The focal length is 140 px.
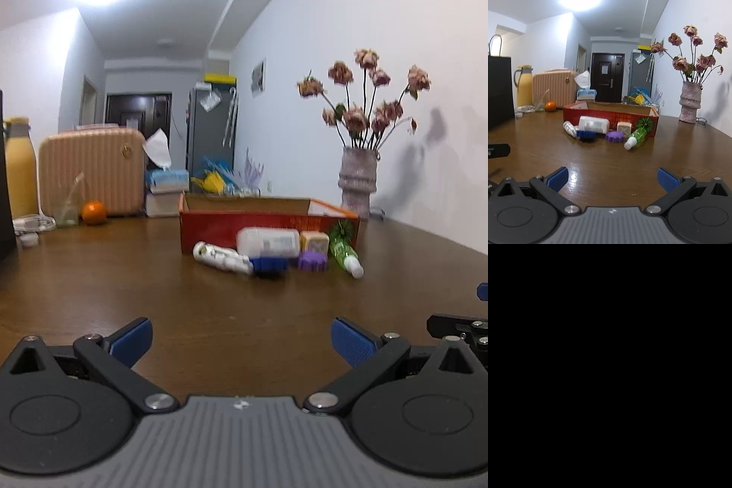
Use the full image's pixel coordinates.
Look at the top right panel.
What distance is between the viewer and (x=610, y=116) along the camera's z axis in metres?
0.45

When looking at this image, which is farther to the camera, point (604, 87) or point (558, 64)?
point (604, 87)

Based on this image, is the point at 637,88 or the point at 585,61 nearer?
the point at 637,88

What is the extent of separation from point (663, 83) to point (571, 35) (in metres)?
2.40

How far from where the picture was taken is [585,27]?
3491 millimetres

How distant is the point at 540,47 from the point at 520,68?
2.58 meters

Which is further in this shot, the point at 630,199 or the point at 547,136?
the point at 547,136

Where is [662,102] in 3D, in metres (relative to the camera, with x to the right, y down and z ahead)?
(0.837, -0.315, 2.098)

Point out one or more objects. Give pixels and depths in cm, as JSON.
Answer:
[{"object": "white bottle", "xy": [594, 124], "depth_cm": 39.4}, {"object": "purple cap", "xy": [615, 136], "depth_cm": 38.0}, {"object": "green bottle", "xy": [636, 138], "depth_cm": 35.9}, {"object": "small white tube", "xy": [570, 128], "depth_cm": 40.3}, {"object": "beige cube", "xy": [624, 128], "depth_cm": 41.7}, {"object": "yellow jug", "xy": [524, 86], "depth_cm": 79.6}]

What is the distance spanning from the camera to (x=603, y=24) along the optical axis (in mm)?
3280

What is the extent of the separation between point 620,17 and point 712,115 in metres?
3.31

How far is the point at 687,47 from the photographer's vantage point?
44.56 inches

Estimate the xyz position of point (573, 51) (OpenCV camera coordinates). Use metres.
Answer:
(-0.932, -1.800, 3.143)

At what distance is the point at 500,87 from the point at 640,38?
396.4 centimetres

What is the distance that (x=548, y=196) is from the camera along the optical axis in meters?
0.06

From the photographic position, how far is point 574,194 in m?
0.18

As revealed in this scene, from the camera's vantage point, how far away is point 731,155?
31.8 centimetres

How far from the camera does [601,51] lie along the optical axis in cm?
467.1
